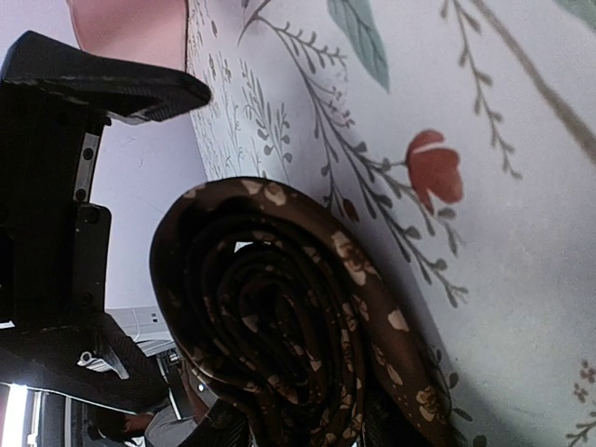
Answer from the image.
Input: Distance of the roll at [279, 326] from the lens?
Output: Approx. 7.7 cm
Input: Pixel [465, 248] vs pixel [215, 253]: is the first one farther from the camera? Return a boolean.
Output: False
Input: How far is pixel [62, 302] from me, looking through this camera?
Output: Approx. 11.6 cm
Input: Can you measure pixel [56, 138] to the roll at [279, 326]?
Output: Approx. 12.0 cm
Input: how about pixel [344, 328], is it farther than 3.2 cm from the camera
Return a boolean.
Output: True
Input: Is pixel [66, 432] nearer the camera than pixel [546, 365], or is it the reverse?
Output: Pixel [546, 365]
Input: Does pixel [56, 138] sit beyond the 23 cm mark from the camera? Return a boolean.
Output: False
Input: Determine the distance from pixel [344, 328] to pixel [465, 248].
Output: Approx. 3.5 cm
